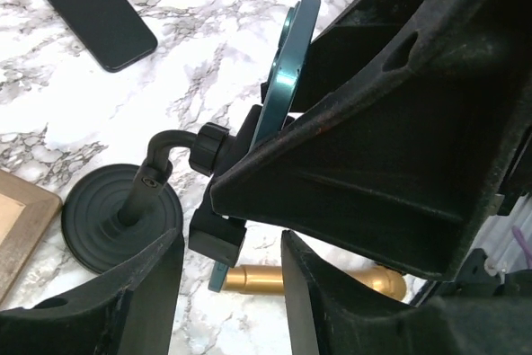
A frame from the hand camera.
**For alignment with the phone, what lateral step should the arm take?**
left 16.1 cm

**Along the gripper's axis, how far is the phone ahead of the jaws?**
around 31.5 cm

